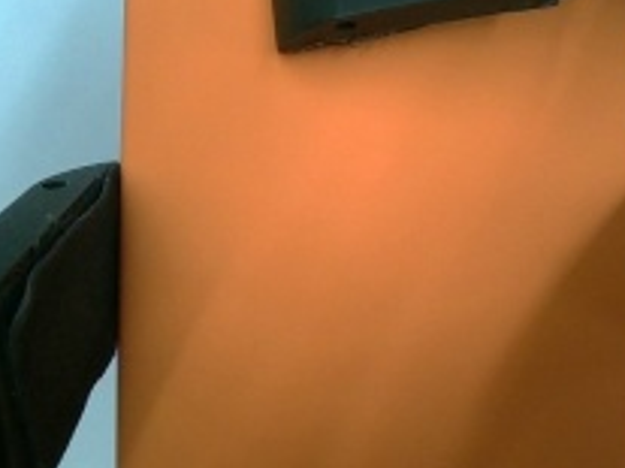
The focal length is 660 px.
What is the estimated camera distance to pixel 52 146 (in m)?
0.21

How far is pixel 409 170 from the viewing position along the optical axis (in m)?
0.09

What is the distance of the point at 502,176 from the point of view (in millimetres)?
85

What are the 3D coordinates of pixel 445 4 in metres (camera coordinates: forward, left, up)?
(0.081, -0.017, 0.029)

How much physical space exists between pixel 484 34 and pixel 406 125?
1.6 cm

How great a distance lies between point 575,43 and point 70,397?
7.8 cm

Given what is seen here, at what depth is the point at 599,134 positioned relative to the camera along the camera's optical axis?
8.5cm

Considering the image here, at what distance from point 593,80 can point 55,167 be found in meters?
0.17

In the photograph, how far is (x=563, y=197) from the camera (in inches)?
3.34

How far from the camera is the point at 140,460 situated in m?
0.09

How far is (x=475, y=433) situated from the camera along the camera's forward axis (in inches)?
3.31

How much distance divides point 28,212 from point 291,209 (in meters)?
0.03

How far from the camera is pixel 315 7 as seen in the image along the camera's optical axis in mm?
83

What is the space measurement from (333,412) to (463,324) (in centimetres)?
2.0

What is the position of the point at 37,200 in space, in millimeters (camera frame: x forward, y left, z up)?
(82, 34, 4)

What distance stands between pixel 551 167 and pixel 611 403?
0.03m

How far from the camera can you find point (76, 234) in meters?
0.08

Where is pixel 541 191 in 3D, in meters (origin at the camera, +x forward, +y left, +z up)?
(0.085, -0.030, 0.006)
